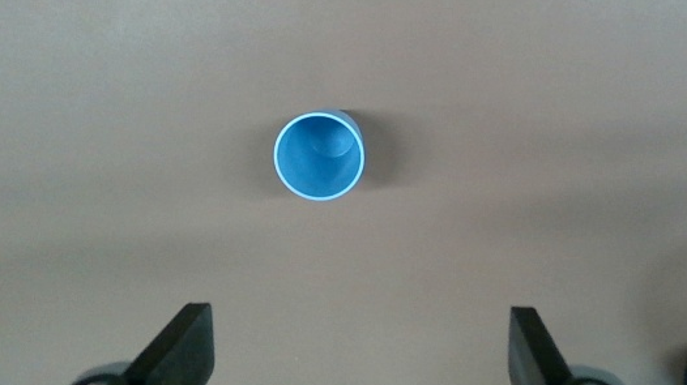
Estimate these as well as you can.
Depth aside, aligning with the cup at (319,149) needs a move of 7.1 cm left and 0.0 cm up.
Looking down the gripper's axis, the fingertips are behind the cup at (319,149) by 38.2 cm.
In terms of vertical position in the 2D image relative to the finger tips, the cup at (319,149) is further up.
